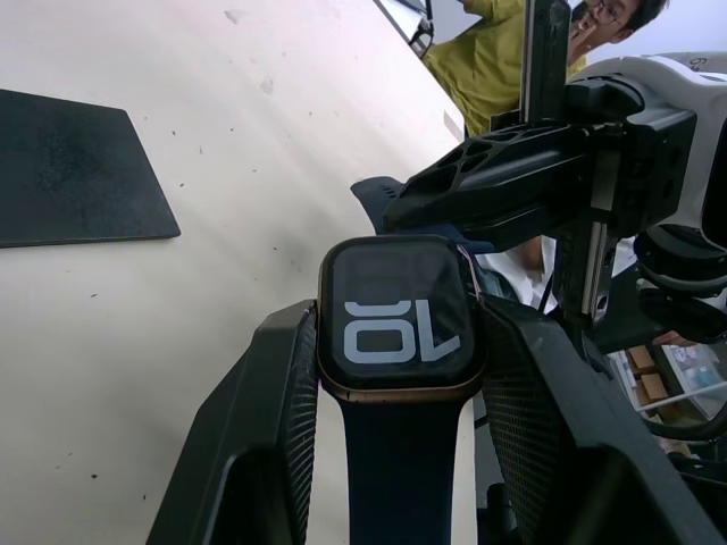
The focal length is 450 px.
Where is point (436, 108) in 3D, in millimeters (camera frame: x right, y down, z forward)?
(106, -221, 590)

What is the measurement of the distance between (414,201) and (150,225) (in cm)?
10.0

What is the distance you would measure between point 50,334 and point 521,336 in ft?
0.397

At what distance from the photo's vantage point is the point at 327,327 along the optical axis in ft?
0.297

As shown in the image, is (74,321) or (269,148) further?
(269,148)

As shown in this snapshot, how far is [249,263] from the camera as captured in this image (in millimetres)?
190

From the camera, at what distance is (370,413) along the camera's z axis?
8.7 centimetres

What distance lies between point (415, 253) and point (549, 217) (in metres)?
0.053

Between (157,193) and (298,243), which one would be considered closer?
(157,193)

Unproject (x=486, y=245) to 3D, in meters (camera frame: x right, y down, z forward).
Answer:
(0.035, -0.008, 0.120)

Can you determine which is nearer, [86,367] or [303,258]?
[86,367]

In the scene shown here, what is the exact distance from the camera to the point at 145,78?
199mm

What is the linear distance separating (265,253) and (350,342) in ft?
0.400

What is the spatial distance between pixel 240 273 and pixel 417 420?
117mm

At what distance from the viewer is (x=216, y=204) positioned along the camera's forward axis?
7.59 inches

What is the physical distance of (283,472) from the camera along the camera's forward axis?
0.198 feet

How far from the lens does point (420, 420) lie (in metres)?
0.087

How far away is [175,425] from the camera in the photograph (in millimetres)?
132

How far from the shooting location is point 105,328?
0.132 m

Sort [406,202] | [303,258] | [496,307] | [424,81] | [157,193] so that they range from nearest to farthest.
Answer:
[496,307]
[406,202]
[157,193]
[303,258]
[424,81]

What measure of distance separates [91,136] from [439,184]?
126mm

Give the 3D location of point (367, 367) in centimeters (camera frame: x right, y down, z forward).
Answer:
(0.2, 1.8, 8.3)

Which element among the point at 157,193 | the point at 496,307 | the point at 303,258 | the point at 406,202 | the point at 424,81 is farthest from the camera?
the point at 424,81
